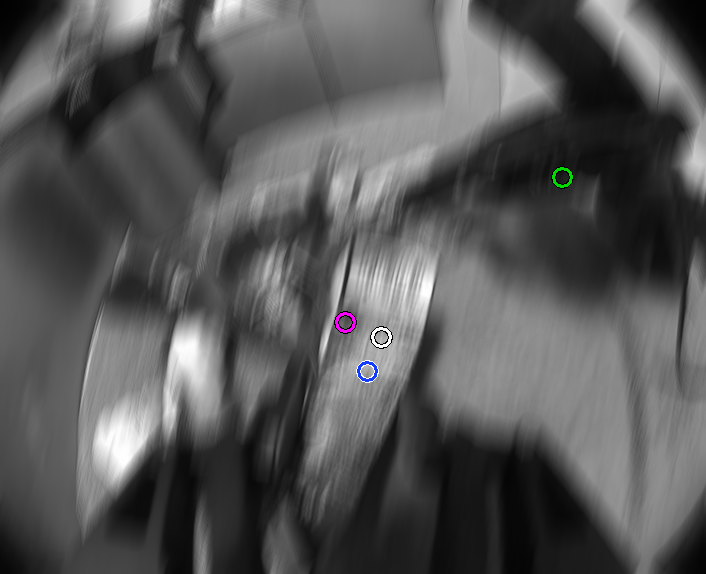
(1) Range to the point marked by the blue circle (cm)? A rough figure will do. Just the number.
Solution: 10
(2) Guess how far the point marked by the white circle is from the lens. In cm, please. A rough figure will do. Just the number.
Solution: 10
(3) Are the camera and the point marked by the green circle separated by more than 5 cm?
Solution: yes
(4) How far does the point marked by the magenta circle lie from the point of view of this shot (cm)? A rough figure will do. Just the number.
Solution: 11
